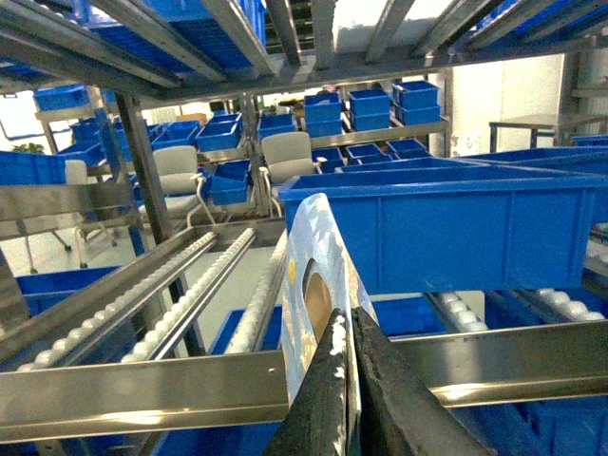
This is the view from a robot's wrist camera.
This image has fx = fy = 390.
Q1. Please identify which of the spot at pixel 572,434 and the flower gift bag near 318,237 is nearest the camera.
A1. the flower gift bag near 318,237

Q2. The flower gift bag near 318,237 and the spot at pixel 137,236: distance? Use mm.
A2. approx. 1268 millimetres

Q3. How do the spot at pixel 106,104 and the spot at pixel 449,28 compare, which is closer to the camera?
A3. the spot at pixel 449,28

